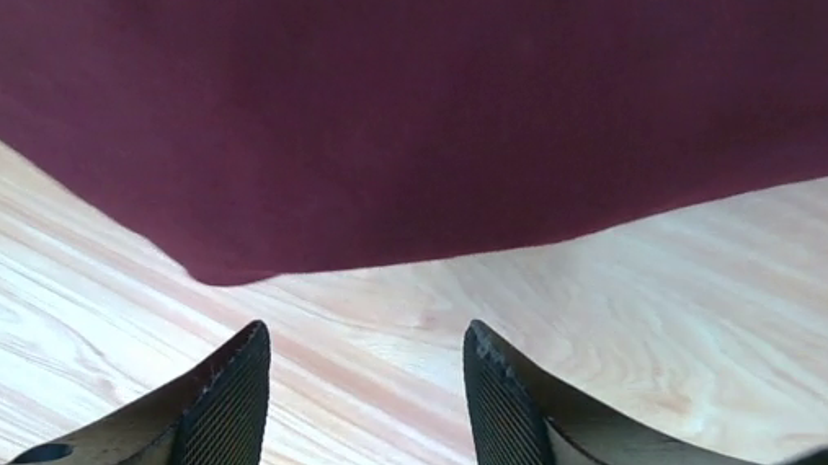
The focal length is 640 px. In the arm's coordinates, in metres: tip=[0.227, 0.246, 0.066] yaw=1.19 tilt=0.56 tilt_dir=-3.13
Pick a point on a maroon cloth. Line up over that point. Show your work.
Maroon cloth: pixel (289, 70)
Where the gripper would land: (404, 273)
Error right in the image ≈ -0.030 m
Error up in the image ≈ 0.059 m
Image right, in the arm's axes = (cos(yaw), sin(yaw)) = (cos(1.19), sin(1.19)) = (0.372, 0.928)
Image up, in the arm's axes = (-sin(yaw), cos(yaw)) = (-0.928, 0.372)
Move = error right * image right + error up * image up = -0.030 * (0.372, 0.928) + 0.059 * (-0.928, 0.372) = (-0.066, -0.006) m
New position = tip + move = (0.227, 0.246) + (-0.066, -0.006) = (0.161, 0.240) m
Length of the move = sqrt((-0.066)^2 + (-0.006)^2) = 0.066 m
Lined up before the move (within 0.02 m)? 0.066 >= 0.02, so no
